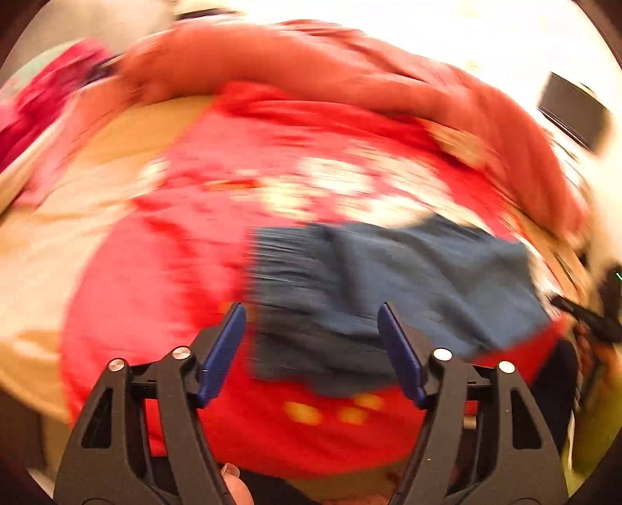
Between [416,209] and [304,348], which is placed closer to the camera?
[304,348]

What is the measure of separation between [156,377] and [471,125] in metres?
0.847

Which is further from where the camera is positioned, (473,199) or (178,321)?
(473,199)

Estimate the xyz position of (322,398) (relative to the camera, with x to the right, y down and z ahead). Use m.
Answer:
(0.008, 0.105, 0.145)

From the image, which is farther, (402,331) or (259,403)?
(259,403)

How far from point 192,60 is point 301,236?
24.01 inches

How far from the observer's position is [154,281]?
0.171 metres

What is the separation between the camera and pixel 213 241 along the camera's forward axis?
21.4 centimetres

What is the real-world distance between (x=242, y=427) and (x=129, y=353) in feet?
0.298

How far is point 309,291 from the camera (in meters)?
0.173

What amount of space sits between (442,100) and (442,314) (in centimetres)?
62.2

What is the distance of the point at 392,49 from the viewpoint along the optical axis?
20.87 inches

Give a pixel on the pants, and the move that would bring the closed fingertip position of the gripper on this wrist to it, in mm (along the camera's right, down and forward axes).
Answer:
(388, 279), offset (73, -6, 82)

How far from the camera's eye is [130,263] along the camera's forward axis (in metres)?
0.172

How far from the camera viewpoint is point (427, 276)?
23.5 cm

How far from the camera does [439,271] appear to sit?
241 mm

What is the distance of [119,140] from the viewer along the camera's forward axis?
1.124ft

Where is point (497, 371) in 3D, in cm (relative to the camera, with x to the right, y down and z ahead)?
(6.7, 4.4, 5.7)
